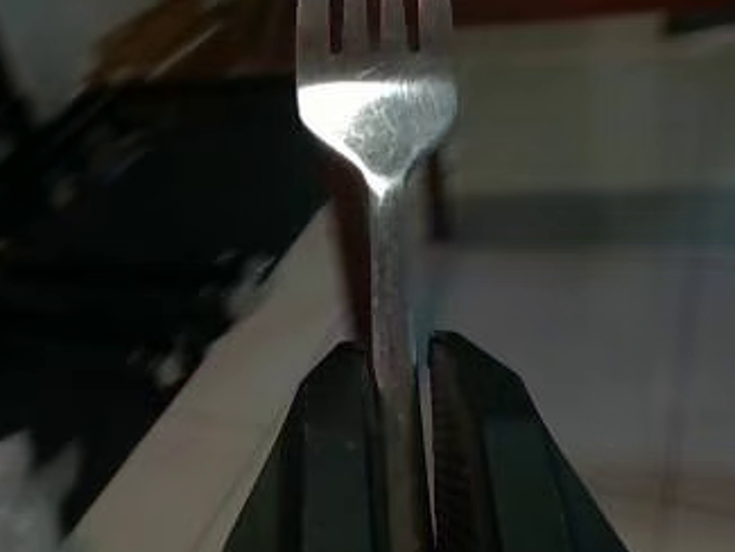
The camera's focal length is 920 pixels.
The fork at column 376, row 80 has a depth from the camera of 12 cm.
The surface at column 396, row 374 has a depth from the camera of 10 cm.
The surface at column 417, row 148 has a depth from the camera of 12 cm.
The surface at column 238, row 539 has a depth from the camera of 8 cm.
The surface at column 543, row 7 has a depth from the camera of 88 cm.
